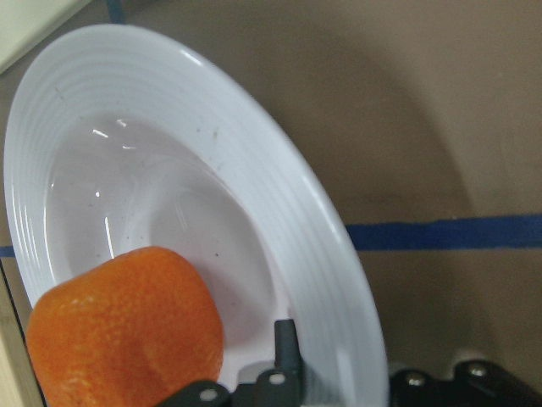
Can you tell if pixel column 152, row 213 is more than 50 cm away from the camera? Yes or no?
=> no
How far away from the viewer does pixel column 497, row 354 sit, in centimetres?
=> about 12.1 cm
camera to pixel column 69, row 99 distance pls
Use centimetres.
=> about 16.0 cm
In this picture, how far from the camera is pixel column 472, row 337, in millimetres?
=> about 124 mm
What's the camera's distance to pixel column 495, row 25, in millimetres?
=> about 102 mm
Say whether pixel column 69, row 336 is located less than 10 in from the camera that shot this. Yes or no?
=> yes
